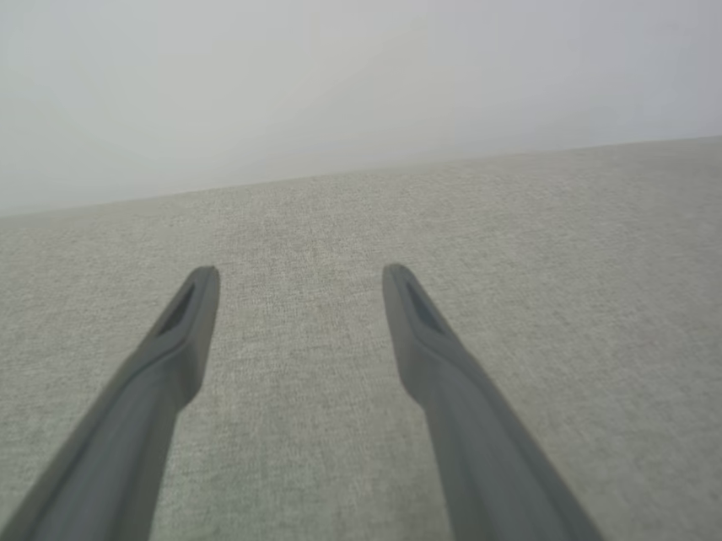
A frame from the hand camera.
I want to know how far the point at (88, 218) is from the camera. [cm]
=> 28.1 centimetres.
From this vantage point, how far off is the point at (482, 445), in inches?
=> 2.5 inches.
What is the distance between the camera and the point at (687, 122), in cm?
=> 60.0 centimetres.
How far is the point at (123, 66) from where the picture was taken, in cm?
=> 40.4 centimetres.
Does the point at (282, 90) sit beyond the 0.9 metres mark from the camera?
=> Nope.
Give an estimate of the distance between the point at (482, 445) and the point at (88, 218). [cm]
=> 31.3 centimetres.
